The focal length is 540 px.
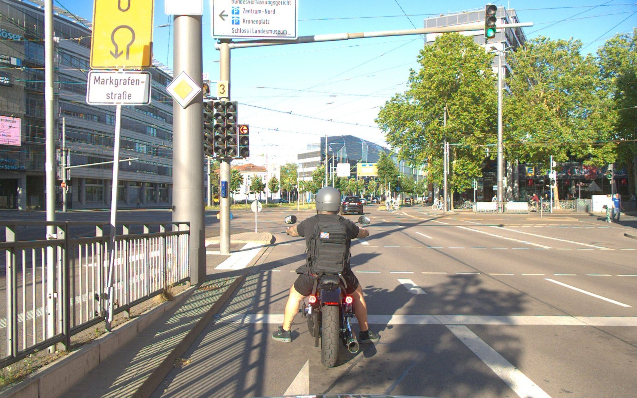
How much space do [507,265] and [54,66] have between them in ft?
35.4

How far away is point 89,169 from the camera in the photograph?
76.7 metres

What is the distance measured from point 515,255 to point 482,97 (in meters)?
48.2

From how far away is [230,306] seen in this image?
744cm

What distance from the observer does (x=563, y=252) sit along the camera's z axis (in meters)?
15.9

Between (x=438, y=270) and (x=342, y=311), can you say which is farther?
(x=438, y=270)

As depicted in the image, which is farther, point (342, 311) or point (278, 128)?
point (278, 128)

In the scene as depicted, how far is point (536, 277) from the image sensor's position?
34.4 ft

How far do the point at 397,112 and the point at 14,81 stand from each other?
47624 mm

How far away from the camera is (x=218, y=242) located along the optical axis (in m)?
16.9

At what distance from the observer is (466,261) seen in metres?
13.3

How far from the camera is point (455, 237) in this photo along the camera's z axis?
20.9 metres

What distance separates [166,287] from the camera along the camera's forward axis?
684cm

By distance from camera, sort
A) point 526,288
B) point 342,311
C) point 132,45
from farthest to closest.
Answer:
point 526,288
point 132,45
point 342,311

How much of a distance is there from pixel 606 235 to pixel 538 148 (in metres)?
40.3

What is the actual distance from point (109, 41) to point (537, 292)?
24.0ft

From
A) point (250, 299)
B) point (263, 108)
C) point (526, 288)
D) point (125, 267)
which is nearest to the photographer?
point (250, 299)

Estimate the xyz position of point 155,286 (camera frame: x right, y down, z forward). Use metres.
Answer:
(-2.01, 1.02, 6.38)

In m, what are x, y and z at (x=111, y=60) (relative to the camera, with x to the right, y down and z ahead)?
(-2.07, -1.25, 5.22)

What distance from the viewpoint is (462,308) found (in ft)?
24.7

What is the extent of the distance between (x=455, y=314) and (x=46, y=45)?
5.60 meters

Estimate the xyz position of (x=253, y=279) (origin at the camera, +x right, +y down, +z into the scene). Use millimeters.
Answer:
(-1292, 1467, 9823)

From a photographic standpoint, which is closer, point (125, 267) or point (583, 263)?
point (125, 267)
